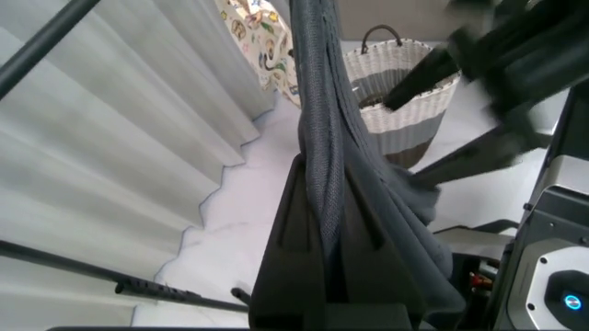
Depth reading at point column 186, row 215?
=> about 146 cm
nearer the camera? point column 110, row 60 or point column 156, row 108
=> point column 110, row 60
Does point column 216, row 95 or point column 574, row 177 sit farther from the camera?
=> point column 216, row 95
